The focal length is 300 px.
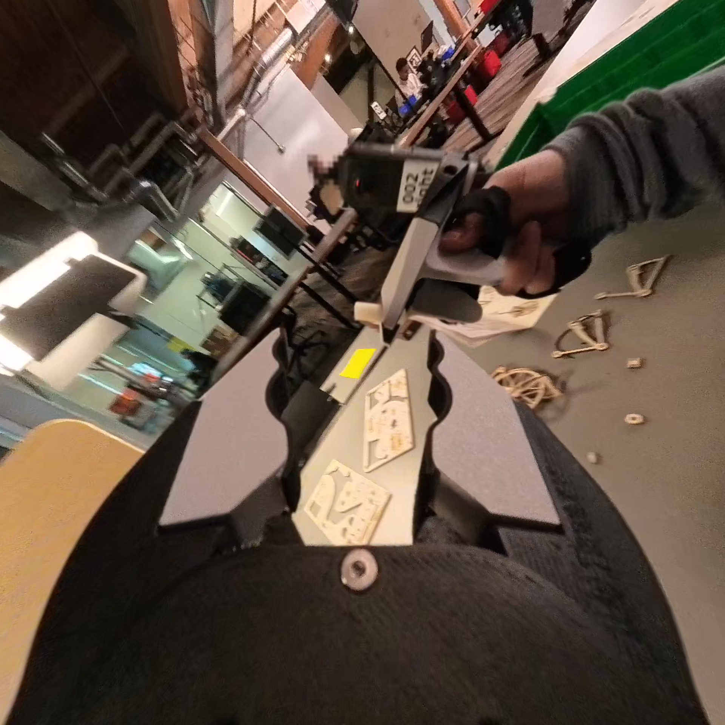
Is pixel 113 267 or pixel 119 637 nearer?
pixel 119 637

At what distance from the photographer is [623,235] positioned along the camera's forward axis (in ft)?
1.168

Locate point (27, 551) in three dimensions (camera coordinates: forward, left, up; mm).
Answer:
(378, 416, -235)

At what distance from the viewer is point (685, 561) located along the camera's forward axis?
182 millimetres

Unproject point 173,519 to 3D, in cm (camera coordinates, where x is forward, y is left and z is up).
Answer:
(6.1, 3.8, -3.1)

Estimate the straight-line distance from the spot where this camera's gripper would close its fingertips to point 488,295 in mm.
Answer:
391

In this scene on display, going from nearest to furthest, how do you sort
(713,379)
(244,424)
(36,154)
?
(244,424)
(713,379)
(36,154)

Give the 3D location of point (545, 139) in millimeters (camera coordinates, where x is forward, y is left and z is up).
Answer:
(525, -316, 384)

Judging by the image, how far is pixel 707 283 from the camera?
260 mm

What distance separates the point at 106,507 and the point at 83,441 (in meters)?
0.491

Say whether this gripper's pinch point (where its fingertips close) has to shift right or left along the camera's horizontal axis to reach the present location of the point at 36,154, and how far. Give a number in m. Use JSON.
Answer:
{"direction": "left", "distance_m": 3.039}

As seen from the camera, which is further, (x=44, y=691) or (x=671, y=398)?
(x=671, y=398)

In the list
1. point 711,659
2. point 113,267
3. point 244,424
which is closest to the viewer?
point 244,424

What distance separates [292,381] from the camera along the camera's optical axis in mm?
3342

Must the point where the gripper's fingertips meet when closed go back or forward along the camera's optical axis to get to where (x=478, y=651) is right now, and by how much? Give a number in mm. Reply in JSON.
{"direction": "back", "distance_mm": 110}

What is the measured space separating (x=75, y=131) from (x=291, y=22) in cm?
376.7

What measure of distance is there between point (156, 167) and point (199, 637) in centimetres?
607.0

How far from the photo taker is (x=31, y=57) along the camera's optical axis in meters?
2.566

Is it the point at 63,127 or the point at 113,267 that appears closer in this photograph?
the point at 113,267

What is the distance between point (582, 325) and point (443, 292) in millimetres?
219

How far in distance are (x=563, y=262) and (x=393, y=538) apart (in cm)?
31.5

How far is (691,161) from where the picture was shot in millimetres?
191

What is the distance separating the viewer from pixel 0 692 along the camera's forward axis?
34.7 cm

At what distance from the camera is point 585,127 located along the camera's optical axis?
0.199 m

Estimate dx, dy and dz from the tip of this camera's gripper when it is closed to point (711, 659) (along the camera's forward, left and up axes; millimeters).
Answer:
(5, -180, -168)

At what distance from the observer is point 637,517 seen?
207 mm

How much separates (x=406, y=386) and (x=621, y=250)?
0.316m
